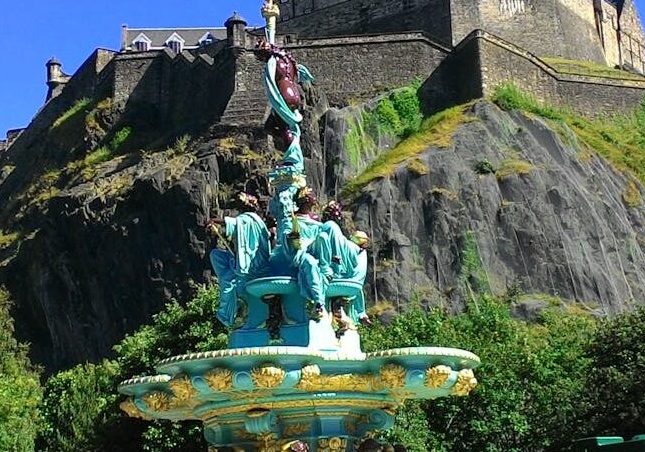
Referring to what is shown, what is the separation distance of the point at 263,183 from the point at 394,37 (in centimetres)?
1463

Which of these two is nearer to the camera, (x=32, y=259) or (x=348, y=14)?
(x=32, y=259)

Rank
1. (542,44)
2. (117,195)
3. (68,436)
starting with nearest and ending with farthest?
(68,436), (117,195), (542,44)

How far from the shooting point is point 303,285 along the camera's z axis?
13.5m

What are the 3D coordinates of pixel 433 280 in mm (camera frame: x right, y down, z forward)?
(4694, 2300, 49349)

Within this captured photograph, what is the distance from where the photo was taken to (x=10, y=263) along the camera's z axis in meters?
60.8

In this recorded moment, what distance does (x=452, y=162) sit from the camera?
53.5 m

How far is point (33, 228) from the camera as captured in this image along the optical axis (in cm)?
6308

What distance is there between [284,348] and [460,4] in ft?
194

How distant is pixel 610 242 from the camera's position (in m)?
53.5

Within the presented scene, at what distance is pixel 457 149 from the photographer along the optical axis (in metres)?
54.4

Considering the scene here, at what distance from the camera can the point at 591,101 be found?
65401 millimetres

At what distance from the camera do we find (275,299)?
13.9 metres

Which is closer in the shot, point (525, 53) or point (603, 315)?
point (603, 315)

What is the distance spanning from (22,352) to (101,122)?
1657cm

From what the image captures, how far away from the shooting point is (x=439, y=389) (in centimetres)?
1316

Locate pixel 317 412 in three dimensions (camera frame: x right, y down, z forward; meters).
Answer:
(-0.06, 2.10, 13.22)

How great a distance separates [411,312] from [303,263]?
975 inches

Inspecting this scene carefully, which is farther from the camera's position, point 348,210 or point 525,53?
point 525,53

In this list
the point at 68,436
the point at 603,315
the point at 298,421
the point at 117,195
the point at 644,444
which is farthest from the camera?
the point at 117,195

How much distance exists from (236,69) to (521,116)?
1471 cm

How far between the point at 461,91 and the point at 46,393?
1078 inches

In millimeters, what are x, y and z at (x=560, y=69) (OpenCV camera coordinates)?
(13878, -9120, 67504)
